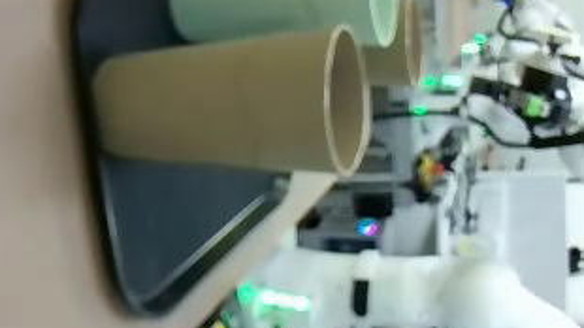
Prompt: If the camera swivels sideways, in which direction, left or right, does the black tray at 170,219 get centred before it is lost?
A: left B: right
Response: A

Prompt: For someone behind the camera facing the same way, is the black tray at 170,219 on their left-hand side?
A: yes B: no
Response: A

